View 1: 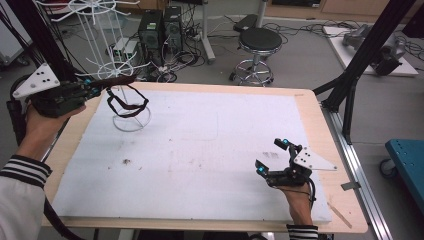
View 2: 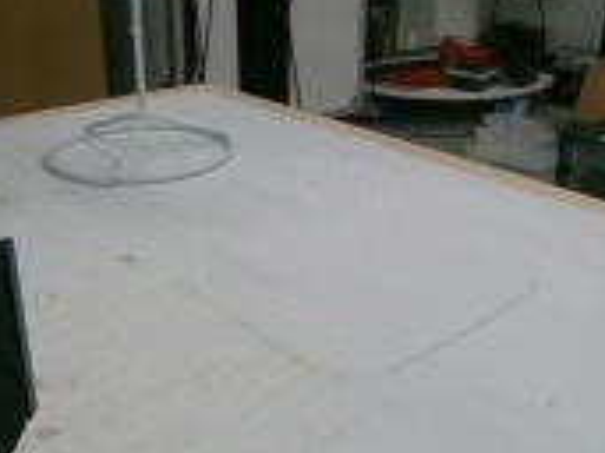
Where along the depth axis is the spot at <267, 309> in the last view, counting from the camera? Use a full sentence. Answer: Looking through the camera, the spot at <267, 309> in the last view is about 36.0 cm away.
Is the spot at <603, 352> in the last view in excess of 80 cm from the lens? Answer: no
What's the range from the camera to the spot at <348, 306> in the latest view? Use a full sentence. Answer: Relative to the camera, the spot at <348, 306> in the latest view sits at a depth of 36.2 cm.
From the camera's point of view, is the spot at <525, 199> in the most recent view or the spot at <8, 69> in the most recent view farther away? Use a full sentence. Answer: Of the spot at <8, 69> in the most recent view and the spot at <525, 199> in the most recent view, the one sitting further away is the spot at <8, 69> in the most recent view.
